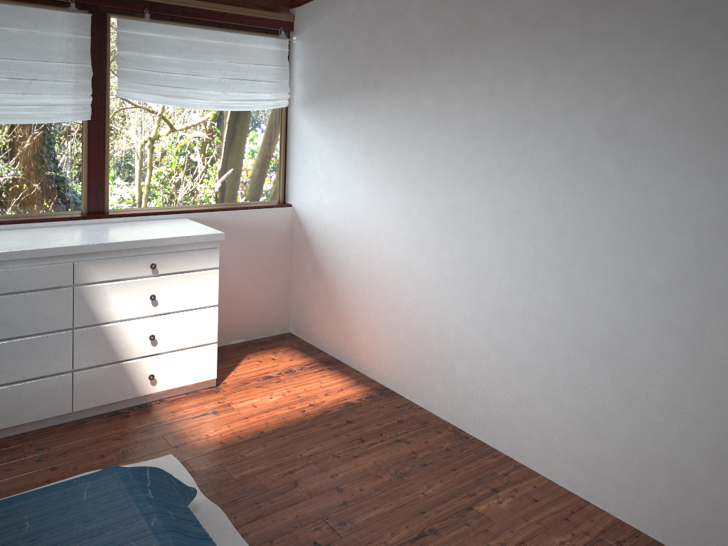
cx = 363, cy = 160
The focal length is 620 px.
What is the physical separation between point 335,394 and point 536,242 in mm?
1504

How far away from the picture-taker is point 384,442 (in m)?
2.96

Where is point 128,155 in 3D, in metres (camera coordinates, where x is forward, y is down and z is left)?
(3.80, -0.03, 1.44)

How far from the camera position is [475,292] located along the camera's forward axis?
3.03 m

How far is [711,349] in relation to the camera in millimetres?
2158

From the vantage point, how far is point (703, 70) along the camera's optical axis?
7.12 feet

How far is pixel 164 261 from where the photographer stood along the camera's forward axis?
325 cm

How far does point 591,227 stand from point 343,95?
6.12 feet

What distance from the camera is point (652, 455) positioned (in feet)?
7.63

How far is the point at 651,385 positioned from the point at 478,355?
34.4 inches

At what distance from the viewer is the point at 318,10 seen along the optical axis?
4113 mm

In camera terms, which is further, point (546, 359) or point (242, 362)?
point (242, 362)

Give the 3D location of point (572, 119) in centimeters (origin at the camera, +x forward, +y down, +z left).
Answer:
(259, -17, -87)

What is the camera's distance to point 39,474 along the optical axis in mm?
2597

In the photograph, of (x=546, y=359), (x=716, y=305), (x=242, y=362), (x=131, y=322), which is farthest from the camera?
(x=242, y=362)

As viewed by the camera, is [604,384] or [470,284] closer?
[604,384]

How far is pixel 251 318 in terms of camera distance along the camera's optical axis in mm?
4250

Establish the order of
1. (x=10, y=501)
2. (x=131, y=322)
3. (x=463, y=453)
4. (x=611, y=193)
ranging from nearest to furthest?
1. (x=10, y=501)
2. (x=611, y=193)
3. (x=463, y=453)
4. (x=131, y=322)

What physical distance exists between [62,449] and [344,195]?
77.9 inches

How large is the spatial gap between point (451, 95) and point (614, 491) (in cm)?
186

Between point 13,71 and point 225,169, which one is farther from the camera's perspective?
point 225,169

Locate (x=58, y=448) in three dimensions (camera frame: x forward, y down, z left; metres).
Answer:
(2.81, 1.30, 1.38)

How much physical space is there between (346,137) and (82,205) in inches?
63.6
